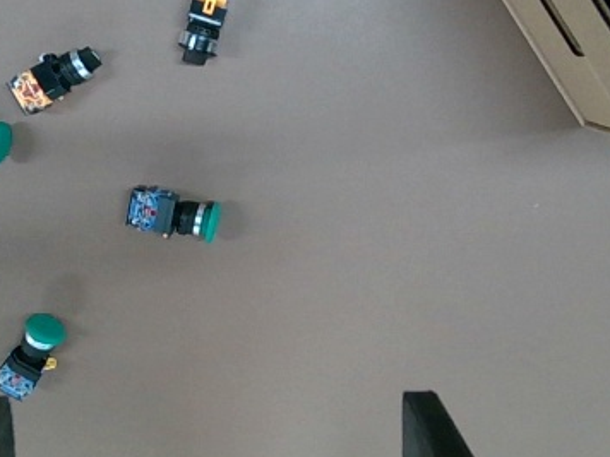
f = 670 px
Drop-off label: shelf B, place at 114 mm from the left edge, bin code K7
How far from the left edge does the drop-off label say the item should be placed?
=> The label says to place it 114 mm from the left edge.
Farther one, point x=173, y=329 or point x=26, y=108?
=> point x=173, y=329
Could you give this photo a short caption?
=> Small parts scattered on a plain surface
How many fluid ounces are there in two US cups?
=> 16 fluid ounces
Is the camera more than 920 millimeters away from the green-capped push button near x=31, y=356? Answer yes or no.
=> no
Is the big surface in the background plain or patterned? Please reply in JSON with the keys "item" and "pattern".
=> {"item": "background surface", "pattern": "plain"}
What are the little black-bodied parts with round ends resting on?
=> A plain greyish surface
